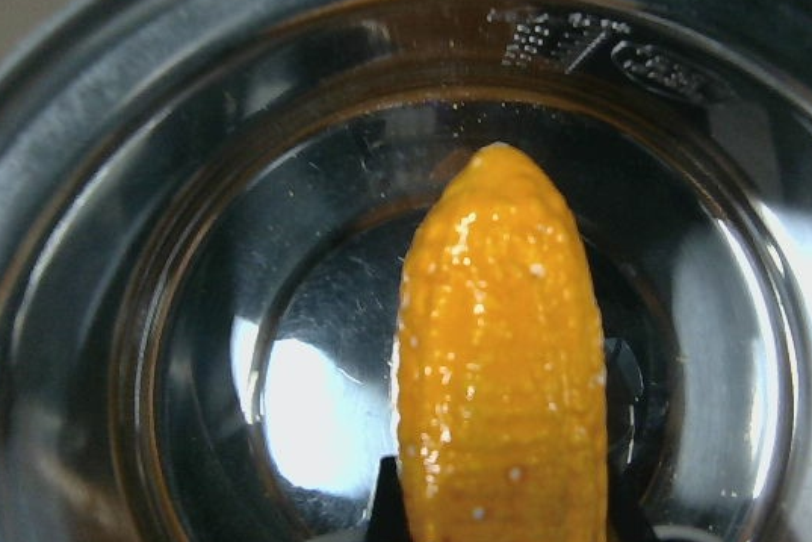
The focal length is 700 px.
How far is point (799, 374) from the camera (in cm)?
19.6
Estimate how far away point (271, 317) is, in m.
0.208
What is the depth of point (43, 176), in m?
0.131
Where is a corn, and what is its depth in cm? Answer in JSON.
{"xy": [502, 436], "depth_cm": 12.9}
